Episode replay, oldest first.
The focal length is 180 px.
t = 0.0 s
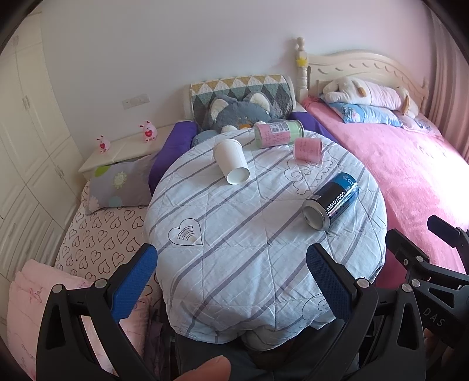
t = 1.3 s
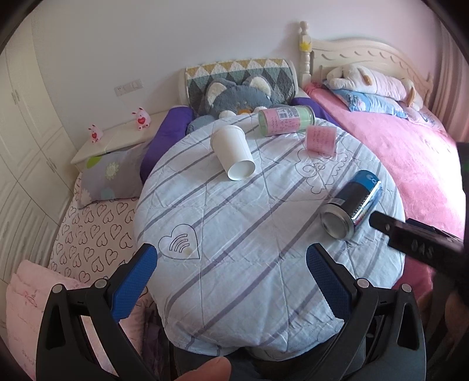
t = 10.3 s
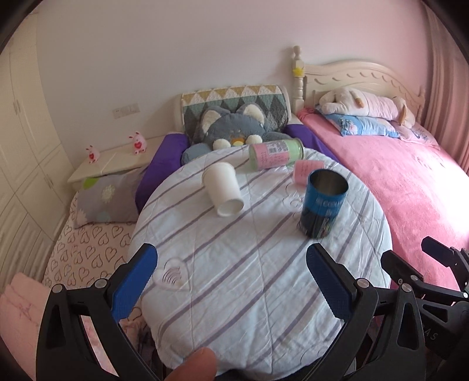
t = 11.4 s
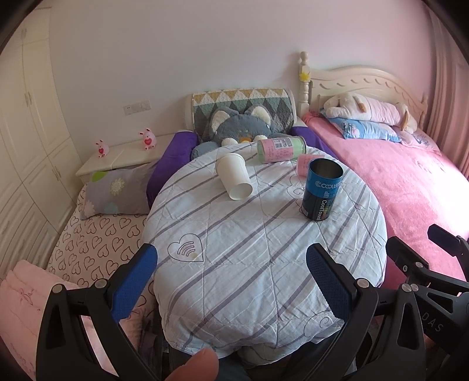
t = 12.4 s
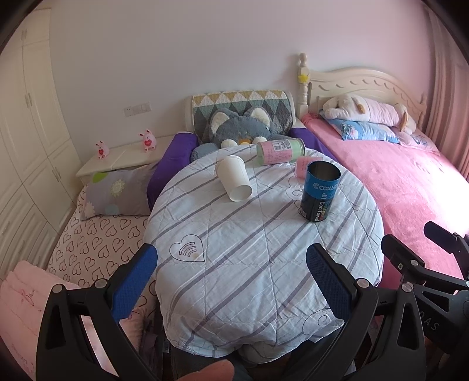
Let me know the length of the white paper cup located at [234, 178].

About 108 millimeters.

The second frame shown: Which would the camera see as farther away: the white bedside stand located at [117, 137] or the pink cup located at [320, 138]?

The white bedside stand.

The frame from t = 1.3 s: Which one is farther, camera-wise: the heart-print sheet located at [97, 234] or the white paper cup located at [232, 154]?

The heart-print sheet.

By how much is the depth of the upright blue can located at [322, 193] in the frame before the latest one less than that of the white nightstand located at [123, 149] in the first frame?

961 millimeters.

